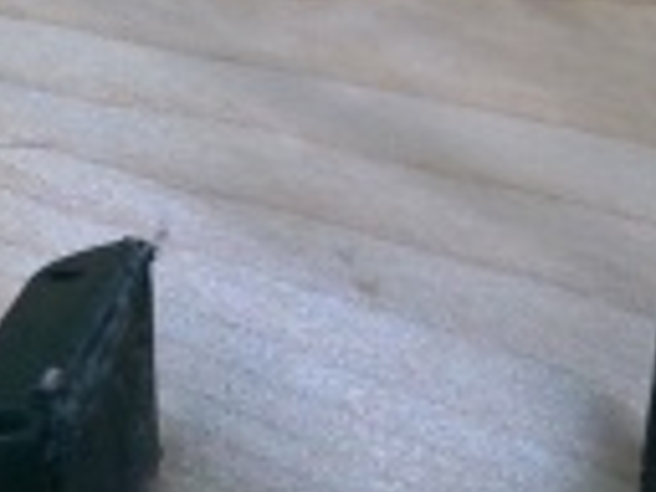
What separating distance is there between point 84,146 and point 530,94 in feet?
0.172

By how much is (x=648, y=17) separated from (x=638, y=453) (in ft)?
0.191

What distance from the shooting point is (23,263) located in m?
0.120

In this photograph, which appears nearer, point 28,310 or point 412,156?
point 28,310

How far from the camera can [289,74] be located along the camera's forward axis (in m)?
0.134

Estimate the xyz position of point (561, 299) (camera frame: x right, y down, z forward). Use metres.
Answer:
(0.025, 0.006, 0.118)

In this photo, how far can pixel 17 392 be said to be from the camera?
0.236ft

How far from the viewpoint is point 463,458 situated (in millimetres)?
108

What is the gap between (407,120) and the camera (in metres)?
0.131

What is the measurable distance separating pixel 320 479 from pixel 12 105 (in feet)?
0.192

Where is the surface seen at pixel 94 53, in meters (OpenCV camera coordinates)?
(-0.028, -0.023, 0.136)

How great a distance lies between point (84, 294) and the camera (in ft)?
0.282

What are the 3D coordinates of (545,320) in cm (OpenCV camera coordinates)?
(2.3, 0.8, 11.7)

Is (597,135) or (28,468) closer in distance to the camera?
(28,468)

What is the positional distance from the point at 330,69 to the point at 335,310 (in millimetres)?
33

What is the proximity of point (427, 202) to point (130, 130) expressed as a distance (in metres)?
0.035

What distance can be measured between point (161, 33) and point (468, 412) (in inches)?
2.39

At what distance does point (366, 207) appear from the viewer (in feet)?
0.407

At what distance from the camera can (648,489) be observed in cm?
10.7

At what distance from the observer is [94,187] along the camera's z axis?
12.5cm

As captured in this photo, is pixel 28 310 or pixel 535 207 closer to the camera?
pixel 28 310
